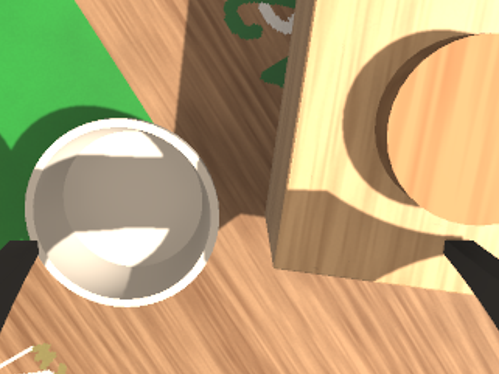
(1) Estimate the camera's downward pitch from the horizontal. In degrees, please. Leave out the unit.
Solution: 76
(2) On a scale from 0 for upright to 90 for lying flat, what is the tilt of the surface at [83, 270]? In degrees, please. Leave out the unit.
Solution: 11
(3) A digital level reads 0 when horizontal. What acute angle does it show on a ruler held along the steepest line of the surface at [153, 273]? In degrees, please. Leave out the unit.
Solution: 73
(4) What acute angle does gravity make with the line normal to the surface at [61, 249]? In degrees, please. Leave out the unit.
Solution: 78
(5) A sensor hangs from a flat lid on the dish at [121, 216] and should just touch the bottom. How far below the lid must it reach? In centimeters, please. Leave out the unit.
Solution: 1.8
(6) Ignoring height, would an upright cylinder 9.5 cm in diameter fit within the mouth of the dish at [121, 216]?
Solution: No
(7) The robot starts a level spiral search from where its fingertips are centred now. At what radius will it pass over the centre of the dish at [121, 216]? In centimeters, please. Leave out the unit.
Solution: 3.7
